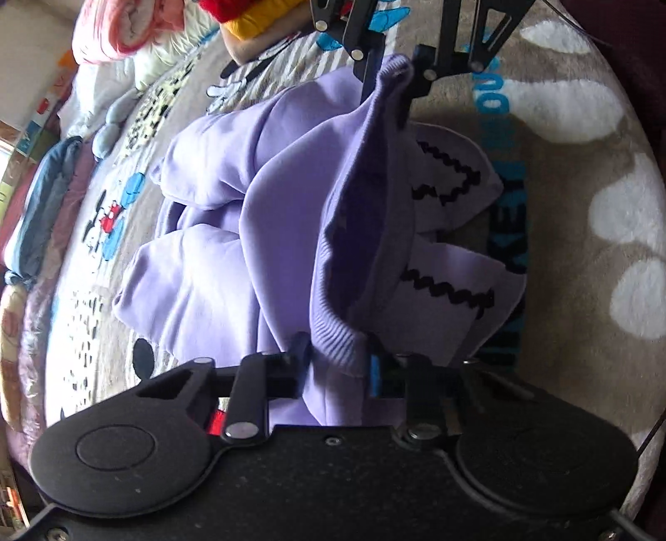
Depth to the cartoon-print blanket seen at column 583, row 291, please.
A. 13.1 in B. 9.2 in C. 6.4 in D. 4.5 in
C
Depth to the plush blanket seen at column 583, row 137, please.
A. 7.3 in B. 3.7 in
A
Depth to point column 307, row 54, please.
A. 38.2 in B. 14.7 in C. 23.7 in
B
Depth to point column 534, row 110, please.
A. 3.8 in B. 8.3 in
B
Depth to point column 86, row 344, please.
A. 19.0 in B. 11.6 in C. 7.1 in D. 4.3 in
A
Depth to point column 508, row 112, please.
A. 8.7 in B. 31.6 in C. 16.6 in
A
